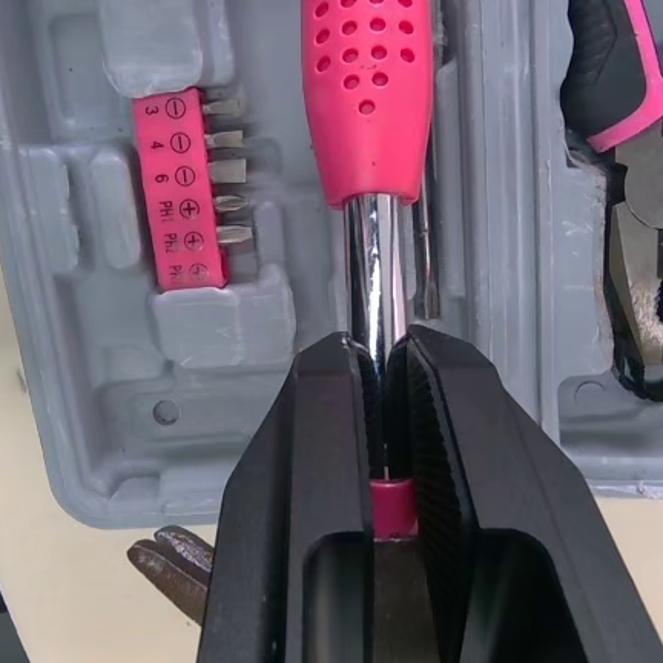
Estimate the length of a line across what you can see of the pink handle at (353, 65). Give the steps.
Physical span ≈ 2.2 cm
Edges: (303, 66), (431, 65)
Span in the image = sqrt((431 - 303)^2 + (66 - 65)^2) = 128 px
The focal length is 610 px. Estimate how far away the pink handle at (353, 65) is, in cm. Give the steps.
Distance from the camera = focal length * physical span / span in the image = 610 * 2.2 / 128 = 10.5 cm
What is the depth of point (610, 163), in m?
0.141
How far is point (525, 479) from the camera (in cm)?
6.4
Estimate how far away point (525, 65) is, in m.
0.133
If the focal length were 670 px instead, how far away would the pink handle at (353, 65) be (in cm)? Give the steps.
Distance from the camera = focal length * physical span / span in the image = 670 * 2.2 / 128 = 11.5 cm
